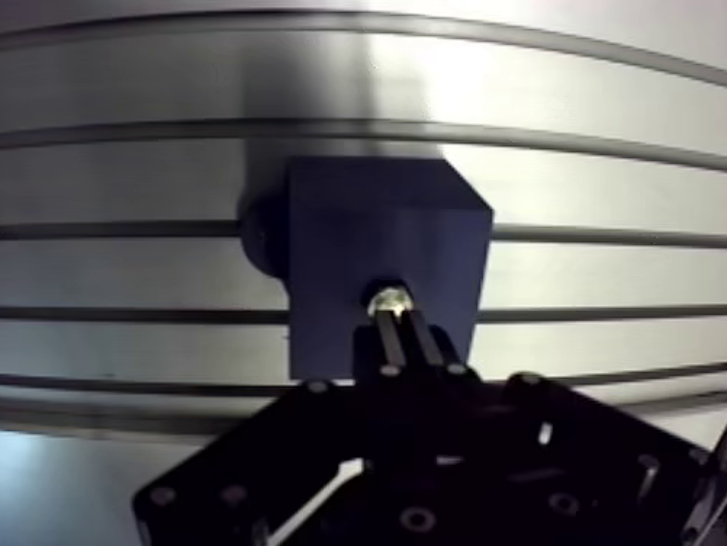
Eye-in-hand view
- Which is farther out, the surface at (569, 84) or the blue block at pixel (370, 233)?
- The surface at (569, 84), I'd say.
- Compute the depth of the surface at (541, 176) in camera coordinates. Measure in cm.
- I'd say 27 centimeters.
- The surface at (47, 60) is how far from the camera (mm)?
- Approximately 213 millimeters.
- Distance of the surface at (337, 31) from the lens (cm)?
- I'd estimate 23 centimeters.
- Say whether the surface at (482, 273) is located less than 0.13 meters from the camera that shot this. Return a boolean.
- False
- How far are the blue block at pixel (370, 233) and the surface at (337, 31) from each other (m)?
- I'd say 0.10 meters.
